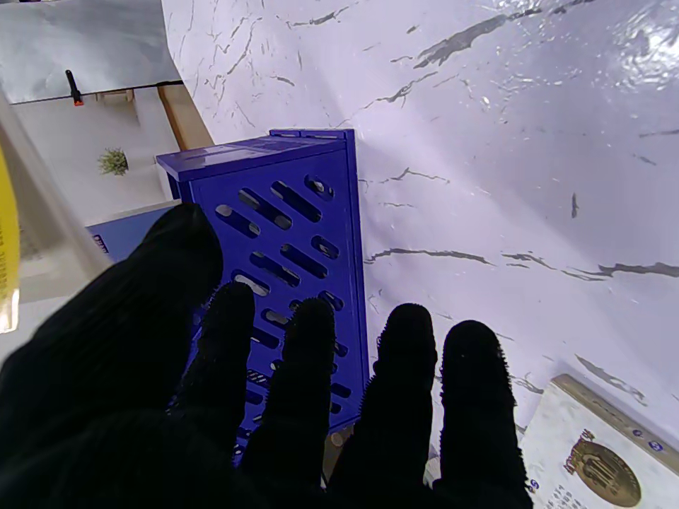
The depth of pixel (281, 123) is 0.391 m.
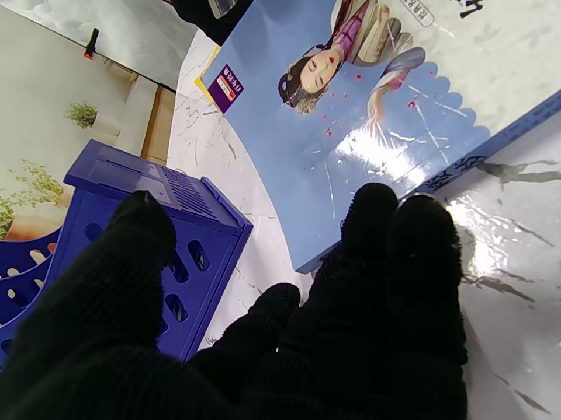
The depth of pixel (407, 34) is 0.141 m.
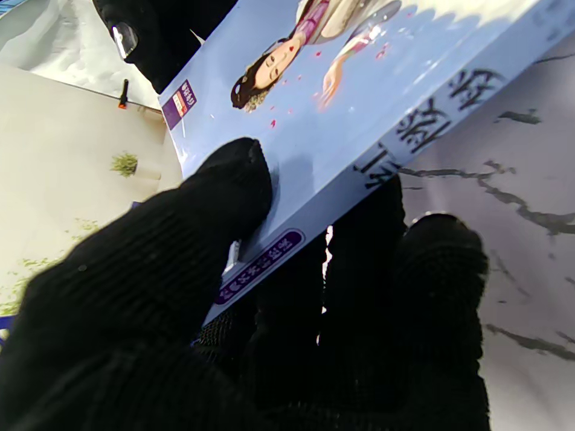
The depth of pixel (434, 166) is 0.146 m.
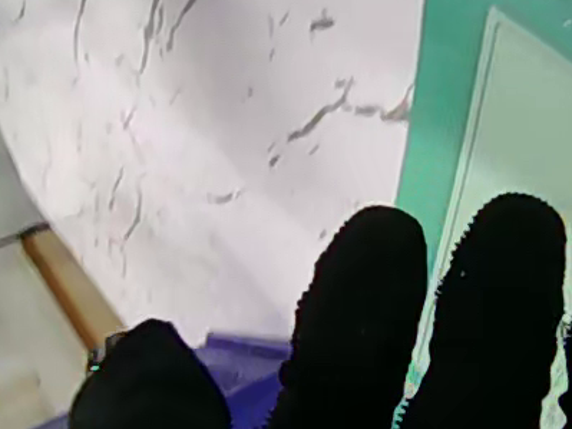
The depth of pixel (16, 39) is 0.672 m.
